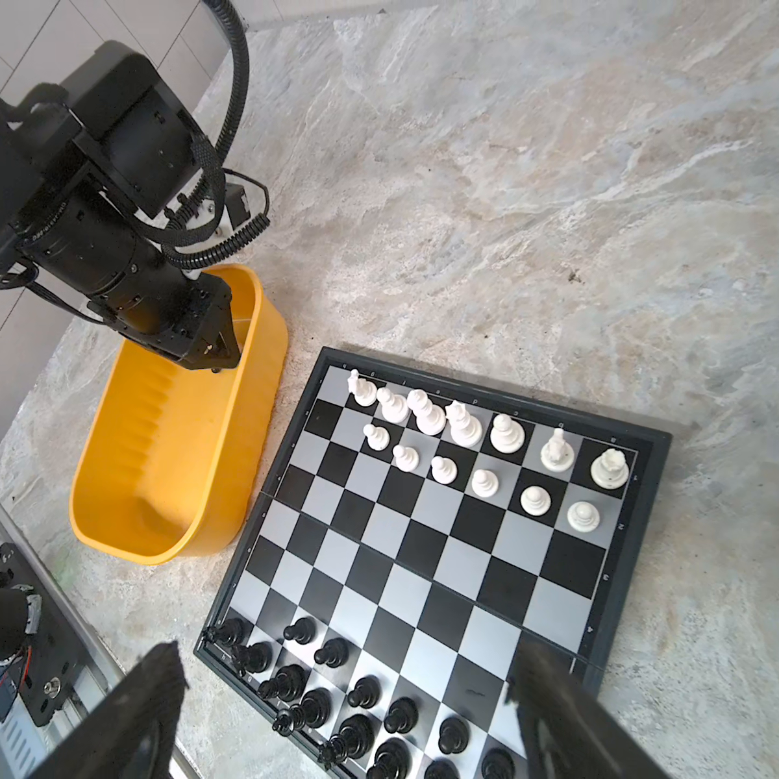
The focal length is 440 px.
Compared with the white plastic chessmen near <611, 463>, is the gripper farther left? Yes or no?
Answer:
yes
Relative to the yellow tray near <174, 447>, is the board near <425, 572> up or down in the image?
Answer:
down
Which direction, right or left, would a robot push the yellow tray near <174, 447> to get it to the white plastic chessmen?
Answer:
right
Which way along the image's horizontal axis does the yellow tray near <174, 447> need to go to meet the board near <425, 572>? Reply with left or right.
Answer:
right
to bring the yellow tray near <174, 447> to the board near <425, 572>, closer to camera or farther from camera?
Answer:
closer
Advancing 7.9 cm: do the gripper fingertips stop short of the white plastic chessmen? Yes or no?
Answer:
yes
